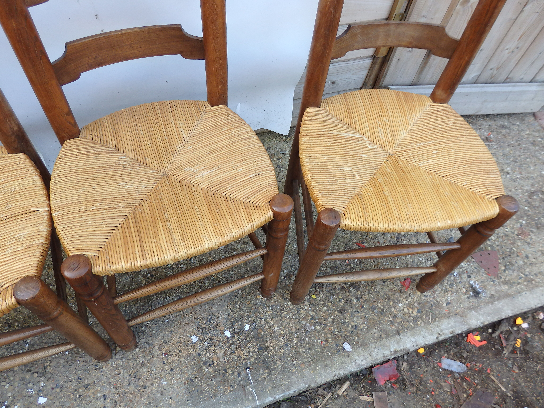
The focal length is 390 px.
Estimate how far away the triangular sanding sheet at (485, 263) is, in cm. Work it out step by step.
Edge pixels: (471, 256), (498, 256)
Physical span ≈ 8.5 cm
Span in pixels = 498 - 471 = 27 px
Depth = focal length * physical span / span in pixels = 390 * 8.5 / 27 = 122.8 cm
